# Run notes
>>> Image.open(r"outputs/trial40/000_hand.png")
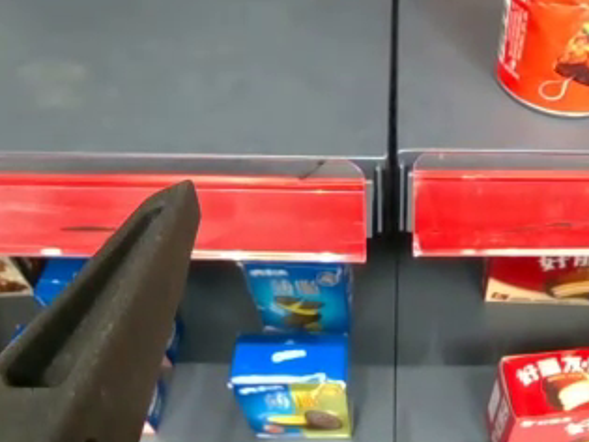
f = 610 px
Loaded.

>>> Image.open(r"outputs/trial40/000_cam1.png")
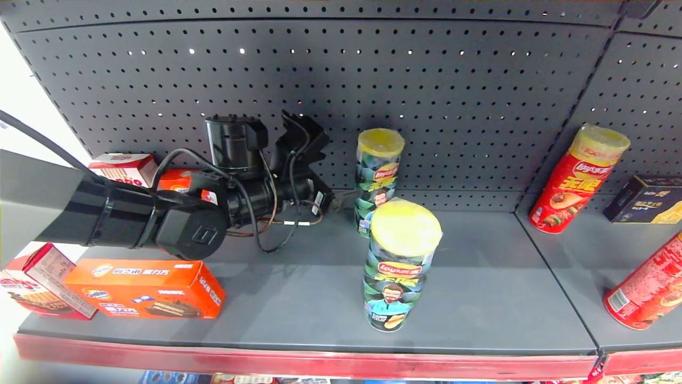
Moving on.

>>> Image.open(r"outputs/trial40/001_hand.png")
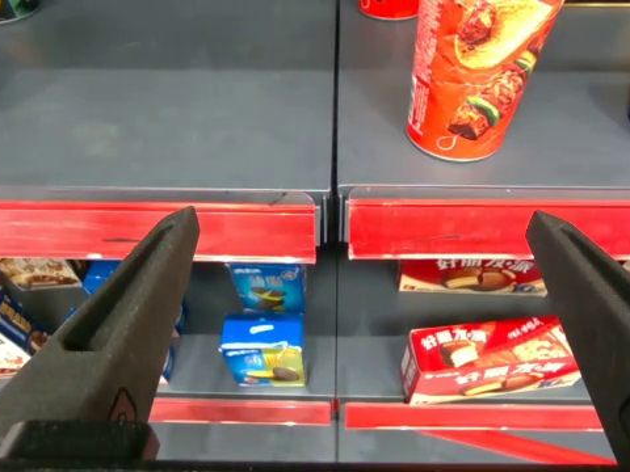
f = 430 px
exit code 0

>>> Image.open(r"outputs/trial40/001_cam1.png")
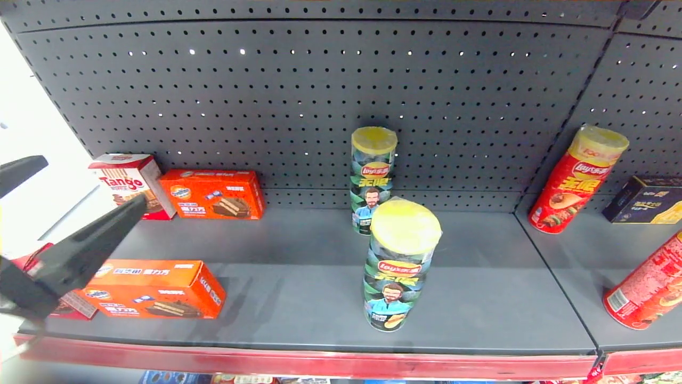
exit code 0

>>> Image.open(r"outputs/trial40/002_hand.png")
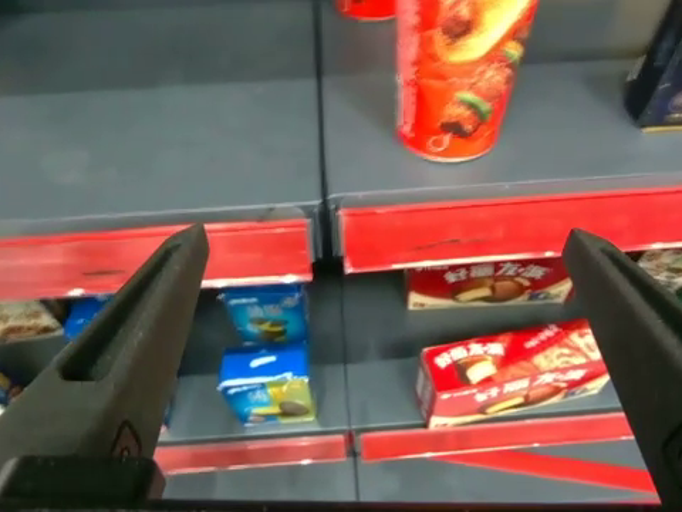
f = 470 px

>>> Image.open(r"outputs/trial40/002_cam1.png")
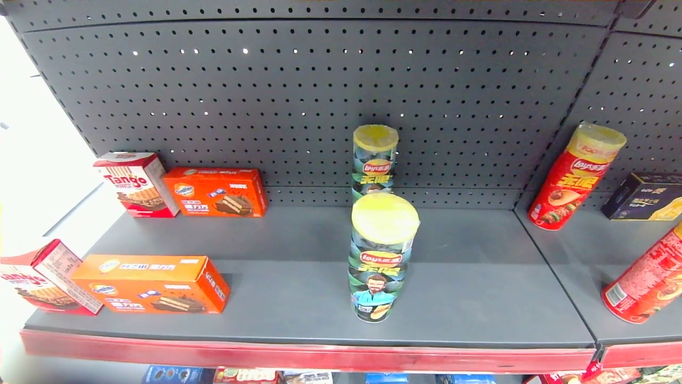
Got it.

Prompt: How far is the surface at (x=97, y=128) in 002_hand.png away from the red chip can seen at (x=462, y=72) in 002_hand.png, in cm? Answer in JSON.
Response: {"answer_cm": 25.7}

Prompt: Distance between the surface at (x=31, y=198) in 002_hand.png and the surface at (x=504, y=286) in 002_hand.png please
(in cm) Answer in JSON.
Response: {"answer_cm": 55.2}

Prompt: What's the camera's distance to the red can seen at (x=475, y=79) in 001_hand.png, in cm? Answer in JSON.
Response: {"answer_cm": 23.2}

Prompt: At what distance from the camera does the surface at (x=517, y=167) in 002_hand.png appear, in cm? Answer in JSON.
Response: {"answer_cm": 28.1}

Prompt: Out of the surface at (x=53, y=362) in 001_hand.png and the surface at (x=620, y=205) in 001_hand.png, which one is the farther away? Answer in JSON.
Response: {"answer": "surface at (x=620, y=205) in 001_hand.png"}

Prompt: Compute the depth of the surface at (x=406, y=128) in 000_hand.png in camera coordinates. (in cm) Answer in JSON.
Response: {"answer_cm": 27.3}

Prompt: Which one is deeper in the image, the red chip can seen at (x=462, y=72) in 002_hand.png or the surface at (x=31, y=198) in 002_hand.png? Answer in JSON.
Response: {"answer": "surface at (x=31, y=198) in 002_hand.png"}

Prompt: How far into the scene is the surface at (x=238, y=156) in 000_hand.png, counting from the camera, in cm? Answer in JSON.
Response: {"answer_cm": 27.9}

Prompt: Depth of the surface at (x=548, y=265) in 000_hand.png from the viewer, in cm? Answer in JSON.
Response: {"answer_cm": 59.0}

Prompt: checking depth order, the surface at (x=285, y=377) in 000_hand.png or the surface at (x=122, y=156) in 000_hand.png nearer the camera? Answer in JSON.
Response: {"answer": "surface at (x=122, y=156) in 000_hand.png"}

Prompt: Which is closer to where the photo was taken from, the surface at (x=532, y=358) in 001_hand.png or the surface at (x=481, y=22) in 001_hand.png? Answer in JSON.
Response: {"answer": "surface at (x=481, y=22) in 001_hand.png"}

